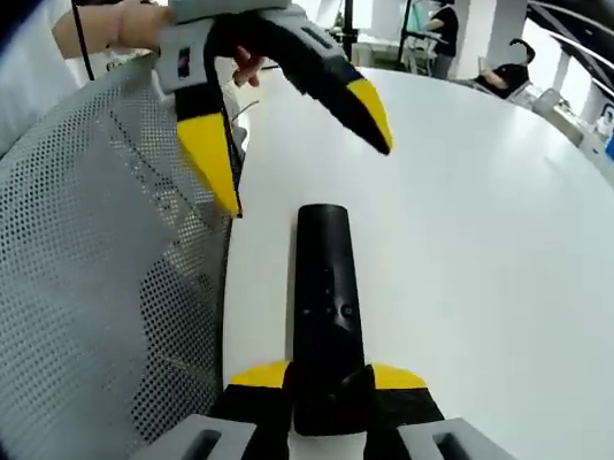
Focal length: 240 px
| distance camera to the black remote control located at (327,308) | 122 mm |
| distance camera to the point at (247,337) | 133 mm |
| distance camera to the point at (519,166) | 264 mm |
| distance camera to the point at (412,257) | 167 mm |
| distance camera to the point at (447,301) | 141 mm |
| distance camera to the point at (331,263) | 139 mm |
